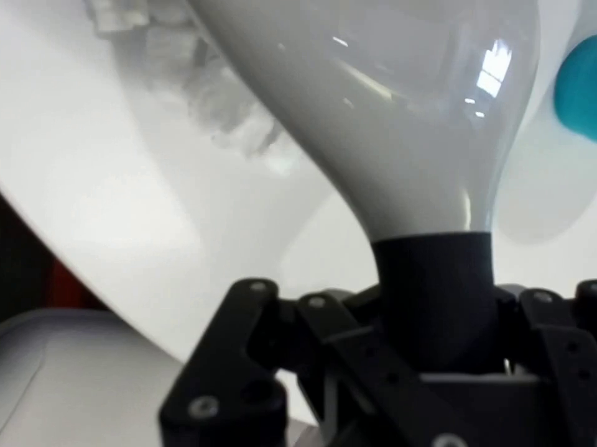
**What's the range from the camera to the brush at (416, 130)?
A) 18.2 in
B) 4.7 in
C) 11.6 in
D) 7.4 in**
B) 4.7 in

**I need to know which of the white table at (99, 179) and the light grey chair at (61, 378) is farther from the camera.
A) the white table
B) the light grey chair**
B) the light grey chair

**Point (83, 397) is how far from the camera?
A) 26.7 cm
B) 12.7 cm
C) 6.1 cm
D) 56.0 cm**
D) 56.0 cm

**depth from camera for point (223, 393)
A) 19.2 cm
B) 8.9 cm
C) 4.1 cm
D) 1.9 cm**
B) 8.9 cm

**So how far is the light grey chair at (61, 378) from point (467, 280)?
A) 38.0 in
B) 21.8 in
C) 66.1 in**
B) 21.8 in

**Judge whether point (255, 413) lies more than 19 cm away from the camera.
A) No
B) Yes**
A) No

